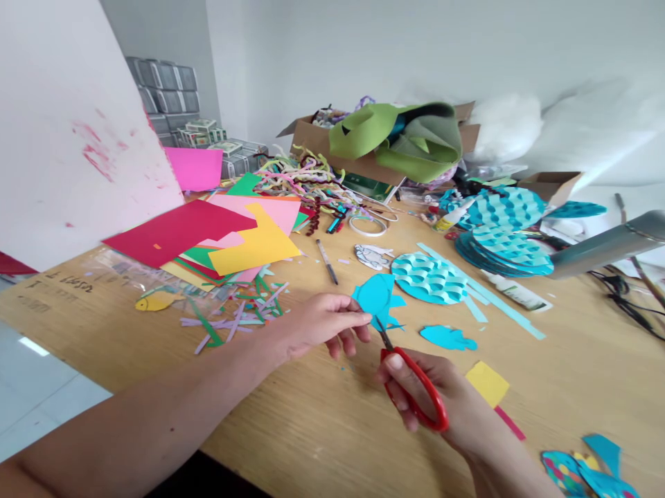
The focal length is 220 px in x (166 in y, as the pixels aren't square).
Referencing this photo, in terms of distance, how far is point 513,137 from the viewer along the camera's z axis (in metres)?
0.721

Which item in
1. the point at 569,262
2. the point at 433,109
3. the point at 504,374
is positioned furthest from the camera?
the point at 569,262

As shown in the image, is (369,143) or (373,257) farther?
(373,257)

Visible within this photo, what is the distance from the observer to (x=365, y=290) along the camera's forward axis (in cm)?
27.7

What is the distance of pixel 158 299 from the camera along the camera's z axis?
272 mm

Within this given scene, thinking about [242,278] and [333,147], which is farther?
[333,147]

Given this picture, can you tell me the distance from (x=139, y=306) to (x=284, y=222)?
0.301 meters

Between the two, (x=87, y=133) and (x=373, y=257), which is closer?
(x=87, y=133)

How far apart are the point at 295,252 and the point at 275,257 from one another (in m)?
0.038

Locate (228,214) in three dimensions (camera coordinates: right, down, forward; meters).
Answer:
(-0.216, -0.094, 0.420)

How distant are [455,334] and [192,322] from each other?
15.06 inches

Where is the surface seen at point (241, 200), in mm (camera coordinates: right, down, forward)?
(-208, -146, 465)

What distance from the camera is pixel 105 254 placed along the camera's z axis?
0.925 feet

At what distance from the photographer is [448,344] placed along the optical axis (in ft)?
1.137

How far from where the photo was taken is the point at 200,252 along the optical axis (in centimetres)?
33.8

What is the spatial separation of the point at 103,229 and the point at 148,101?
0.498 meters

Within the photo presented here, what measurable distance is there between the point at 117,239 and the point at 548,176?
1.117m

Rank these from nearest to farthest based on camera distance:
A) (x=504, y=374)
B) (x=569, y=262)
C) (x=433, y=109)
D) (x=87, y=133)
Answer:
(x=87, y=133)
(x=504, y=374)
(x=433, y=109)
(x=569, y=262)

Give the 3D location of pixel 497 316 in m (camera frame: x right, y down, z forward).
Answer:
(0.277, 0.152, 0.421)

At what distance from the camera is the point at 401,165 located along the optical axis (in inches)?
16.33

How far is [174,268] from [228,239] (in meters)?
0.108

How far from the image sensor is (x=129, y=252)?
0.306 m

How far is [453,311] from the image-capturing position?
0.398 metres
